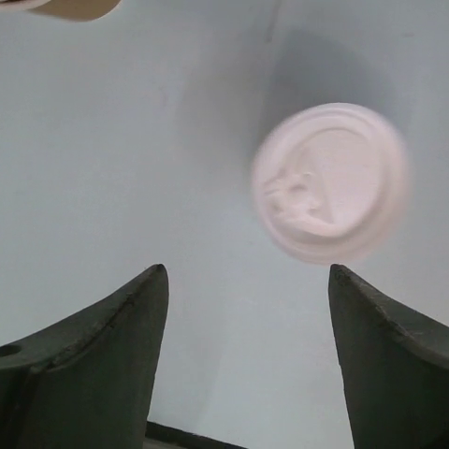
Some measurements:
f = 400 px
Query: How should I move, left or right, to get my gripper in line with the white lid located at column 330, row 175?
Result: Right!
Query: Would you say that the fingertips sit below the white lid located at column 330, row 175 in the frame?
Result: Yes.
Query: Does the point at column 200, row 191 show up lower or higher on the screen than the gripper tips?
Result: The point at column 200, row 191 is higher in the picture.
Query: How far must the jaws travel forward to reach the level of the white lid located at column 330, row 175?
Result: 0.097 m along the approach axis.
